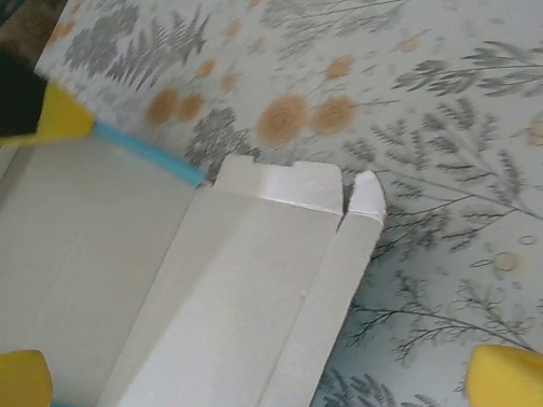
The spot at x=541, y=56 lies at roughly 8.8 in from the camera.
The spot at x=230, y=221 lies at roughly 10.7 in from the camera.
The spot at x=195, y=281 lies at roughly 10.7 in from the camera.
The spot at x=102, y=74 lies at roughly 19.3 in from the camera.
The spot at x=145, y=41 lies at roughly 18.1 in from the camera.
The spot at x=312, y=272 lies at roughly 8.1 in from the camera.
